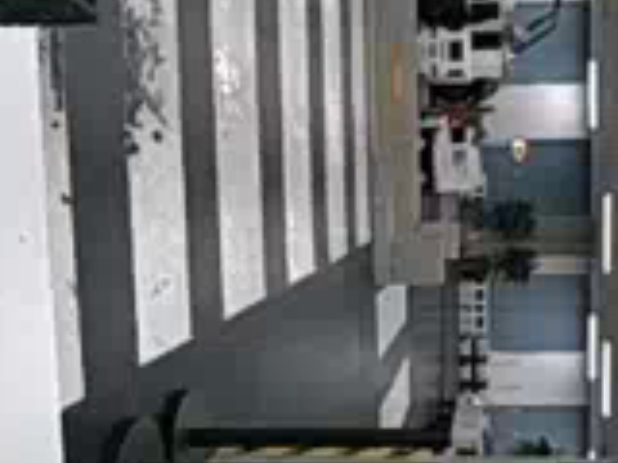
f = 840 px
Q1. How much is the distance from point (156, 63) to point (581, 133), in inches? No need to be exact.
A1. 399 inches.

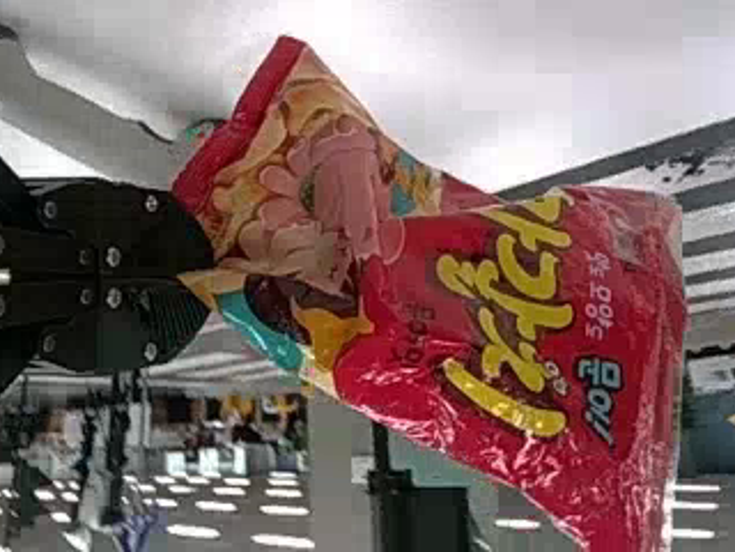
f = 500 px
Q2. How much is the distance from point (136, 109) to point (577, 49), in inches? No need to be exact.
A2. 12 inches.

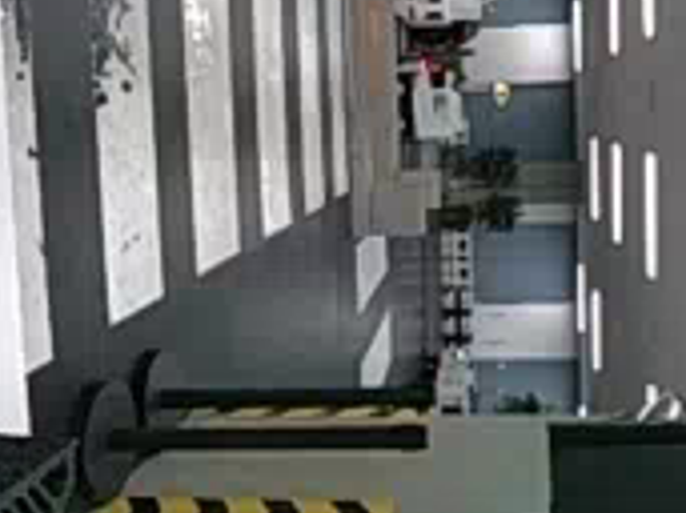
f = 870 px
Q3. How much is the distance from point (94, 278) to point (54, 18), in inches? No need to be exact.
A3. 27 inches.

